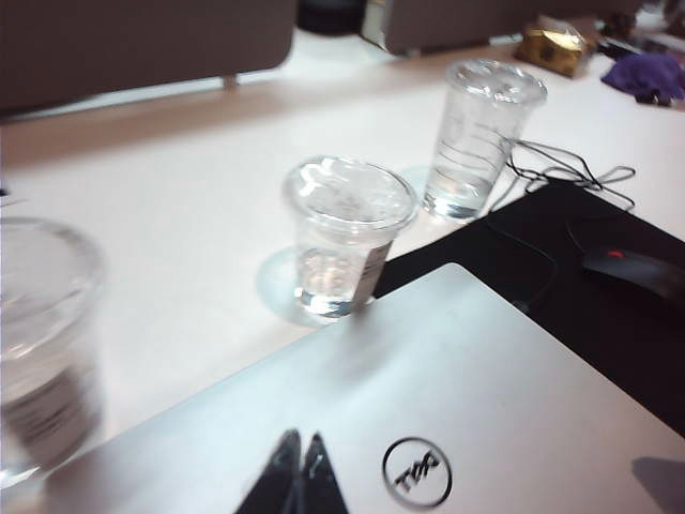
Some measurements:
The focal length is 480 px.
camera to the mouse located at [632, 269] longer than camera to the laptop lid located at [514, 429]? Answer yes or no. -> yes
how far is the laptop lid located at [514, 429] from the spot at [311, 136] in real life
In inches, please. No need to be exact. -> 17 in
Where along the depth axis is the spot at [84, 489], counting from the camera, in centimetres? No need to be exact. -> 24 cm
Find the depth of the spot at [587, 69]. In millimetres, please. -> 1041 mm
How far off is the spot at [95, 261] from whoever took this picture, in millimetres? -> 229 mm
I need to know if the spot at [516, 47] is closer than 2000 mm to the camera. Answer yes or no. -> yes
